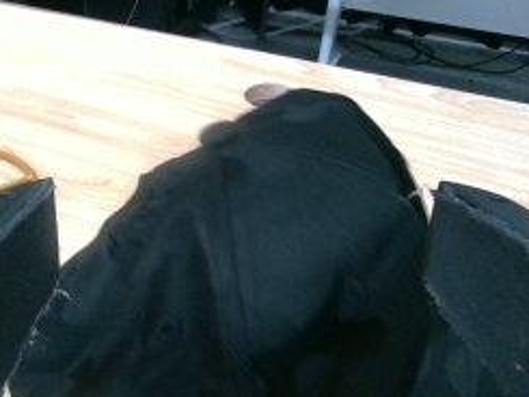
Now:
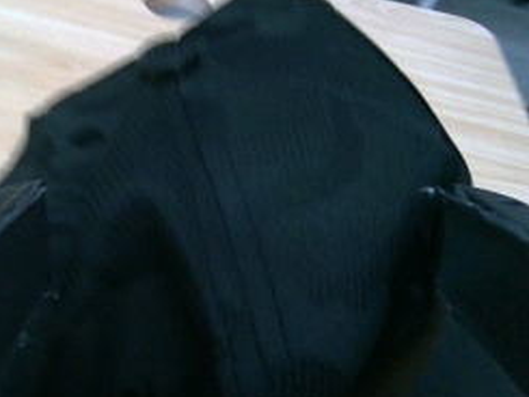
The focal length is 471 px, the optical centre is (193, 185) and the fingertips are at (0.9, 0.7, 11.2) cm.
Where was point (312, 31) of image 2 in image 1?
[324, 118]
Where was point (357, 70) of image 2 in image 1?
[345, 144]
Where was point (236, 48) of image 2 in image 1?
[266, 128]
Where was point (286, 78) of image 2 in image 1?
[291, 148]
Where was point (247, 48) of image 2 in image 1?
[274, 128]
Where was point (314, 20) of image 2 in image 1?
[329, 111]
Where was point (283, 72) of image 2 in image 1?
[291, 144]
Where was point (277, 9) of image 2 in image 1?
[305, 103]
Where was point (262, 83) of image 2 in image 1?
[275, 150]
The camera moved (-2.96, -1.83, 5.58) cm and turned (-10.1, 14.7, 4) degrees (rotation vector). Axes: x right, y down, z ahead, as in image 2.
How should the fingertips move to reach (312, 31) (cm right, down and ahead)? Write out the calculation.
Same point in image 1: (324, 118)
Lens distortion: small
With the camera's turn undone = (324, 118) rotated by (10.1, -14.7, -4) degrees = (195, 29)
Disparity in x = 195 - 312 = -117 px
Pixels from centre = 195 - 193 = 2 px
Depth = (focal length * move right - pixels from centre * move ahead) / disparity = (471 * (-2.96) - 2 * 5.58) / (-117) = (-1394.16 - 11.16) / (-117) = -1405.32 / (-117) = 12.0 cm
Right of the camera = (x - centre x) * depth / focal length = (312 - 193) * 12.0 / 471 = 3.0 cm
Down from the camera = (y - centre y) * depth / focal length = (31 - 185) * 12.0 / 471 = -3.9 cm
Offset = (right, down, depth) - fingertips = (3.0, -3.9, 12.0) - (0.9, 0.7, 11.2) = (2.1, -4.6, 0.8) cm
If I closed now, would that point be between the fingertips? no
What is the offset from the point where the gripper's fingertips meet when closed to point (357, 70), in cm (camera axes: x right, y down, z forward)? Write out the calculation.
Same point in image 1: (345, 144)
Lens distortion: small
With the camera's turn undone = (345, 144) rotated by (10.1, -14.7, -4) degrees = (216, 55)
Disparity in x = 216 - 357 = -141 px
Pixels from centre = 216 - 193 = 23 px
Depth = (focal length * move right - pixels from centre * move ahead) / disparity = (471 * (-2.96) - 23 * 5.58) / (-141) = (-1394.16 - 128.34) / (-141) = -1522.5 / (-141) = 10.8 cm
Right of the camera = (x - centre x) * depth / focal length = (357 - 193) * 10.8 / 471 = 3.8 cm
Down from the camera = (y - centre y) * depth / focal length = (70 - 185) * 10.8 / 471 = -2.6 cm
Offset = (right, down, depth) - fingertips = (3.8, -2.6, 10.8) - (0.9, 0.7, 11.2) = (2.9, -3.3, -0.4) cm
If I closed now, would that point be between the fingertips? no
